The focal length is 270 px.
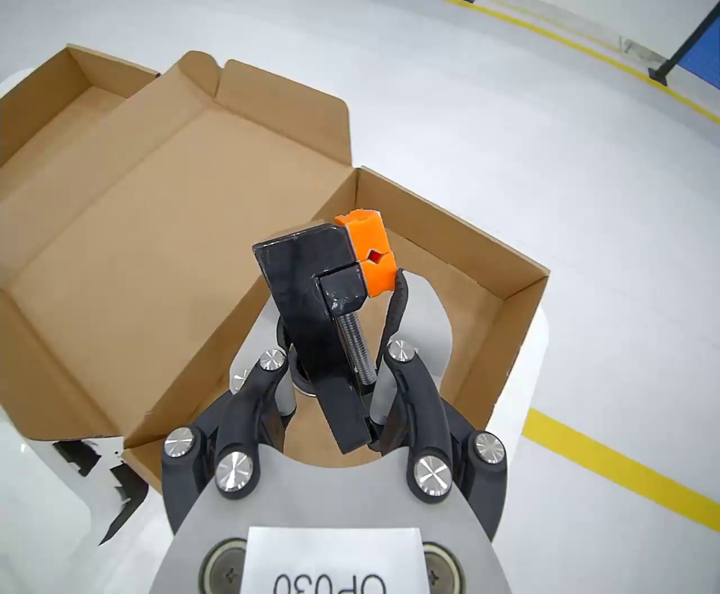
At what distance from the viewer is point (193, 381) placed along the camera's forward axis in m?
0.227

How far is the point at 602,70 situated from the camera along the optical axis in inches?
56.68

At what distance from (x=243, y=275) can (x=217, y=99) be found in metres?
0.237

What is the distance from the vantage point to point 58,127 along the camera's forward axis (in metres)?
0.364

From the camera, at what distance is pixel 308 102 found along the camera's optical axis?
0.250m

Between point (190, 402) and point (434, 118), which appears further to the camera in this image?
point (434, 118)

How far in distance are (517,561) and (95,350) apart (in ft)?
3.438

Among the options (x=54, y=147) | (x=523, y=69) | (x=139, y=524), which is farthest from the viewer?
(x=523, y=69)

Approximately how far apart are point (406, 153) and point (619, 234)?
961 millimetres

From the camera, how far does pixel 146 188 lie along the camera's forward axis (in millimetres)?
267

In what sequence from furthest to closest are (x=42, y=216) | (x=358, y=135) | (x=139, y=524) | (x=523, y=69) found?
(x=523, y=69)
(x=358, y=135)
(x=42, y=216)
(x=139, y=524)

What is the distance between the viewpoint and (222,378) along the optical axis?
10.43 inches

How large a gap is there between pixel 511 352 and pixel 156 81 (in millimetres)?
473

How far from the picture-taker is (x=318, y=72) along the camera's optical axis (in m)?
1.405

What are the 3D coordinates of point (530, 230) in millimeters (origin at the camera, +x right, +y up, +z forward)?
(756, 277, 1069)

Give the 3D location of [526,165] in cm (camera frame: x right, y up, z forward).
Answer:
(83.0, 60.8, 118.0)

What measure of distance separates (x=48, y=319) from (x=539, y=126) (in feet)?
6.085

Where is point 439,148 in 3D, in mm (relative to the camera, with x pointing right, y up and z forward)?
(427, 686, 1210)

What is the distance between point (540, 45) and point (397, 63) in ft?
3.177

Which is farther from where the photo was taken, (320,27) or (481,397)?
(320,27)

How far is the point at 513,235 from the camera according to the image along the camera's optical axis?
106.3cm

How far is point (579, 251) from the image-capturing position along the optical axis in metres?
1.005

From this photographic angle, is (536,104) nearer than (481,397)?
No
